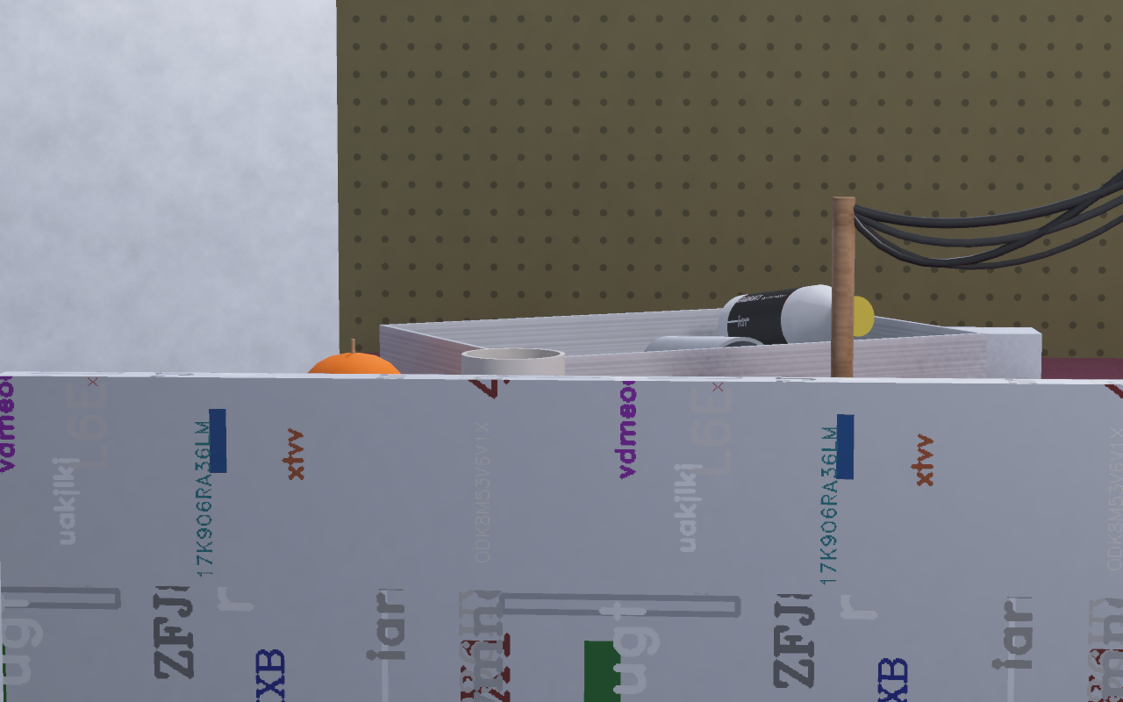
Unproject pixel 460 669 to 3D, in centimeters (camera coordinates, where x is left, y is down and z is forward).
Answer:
(5.1, 15.9, 129.5)

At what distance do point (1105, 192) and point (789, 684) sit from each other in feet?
1.645

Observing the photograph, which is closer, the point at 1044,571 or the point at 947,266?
the point at 1044,571

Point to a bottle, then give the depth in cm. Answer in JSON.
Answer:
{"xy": [789, 316], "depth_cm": 194.7}

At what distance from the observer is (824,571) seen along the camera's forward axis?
4.194 ft

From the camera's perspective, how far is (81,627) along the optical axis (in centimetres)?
130.4

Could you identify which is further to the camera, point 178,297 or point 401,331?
point 178,297

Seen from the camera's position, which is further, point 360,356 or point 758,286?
point 758,286

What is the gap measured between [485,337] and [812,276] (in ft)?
1.685

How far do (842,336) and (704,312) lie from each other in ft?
1.417

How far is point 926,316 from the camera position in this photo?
7.984 ft

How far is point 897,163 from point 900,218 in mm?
761

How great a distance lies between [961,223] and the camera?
1.662 m

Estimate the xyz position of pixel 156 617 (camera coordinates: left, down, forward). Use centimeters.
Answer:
(20.4, 13.4, 130.1)

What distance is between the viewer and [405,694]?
1298 millimetres

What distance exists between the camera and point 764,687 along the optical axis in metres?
1.287

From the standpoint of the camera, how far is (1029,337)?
81.00 inches

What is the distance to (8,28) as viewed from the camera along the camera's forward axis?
397.9 centimetres
